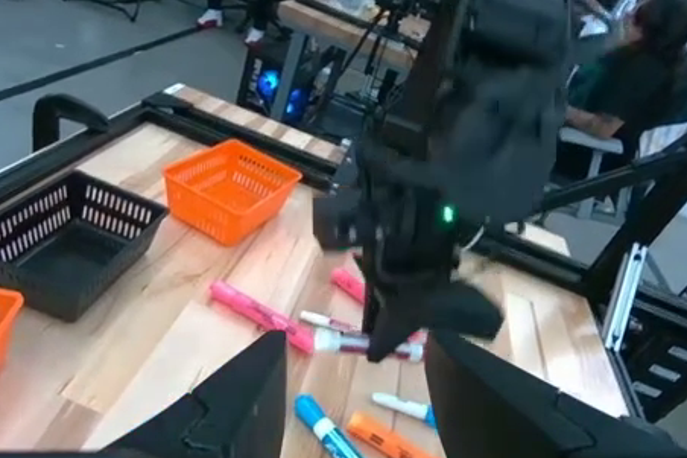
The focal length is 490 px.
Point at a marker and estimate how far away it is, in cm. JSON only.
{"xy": [254, 311], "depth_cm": 48.2}
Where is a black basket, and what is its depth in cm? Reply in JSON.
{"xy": [50, 250], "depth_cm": 48.1}
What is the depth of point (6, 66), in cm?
264.6
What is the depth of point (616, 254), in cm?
69.3
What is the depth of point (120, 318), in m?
0.44
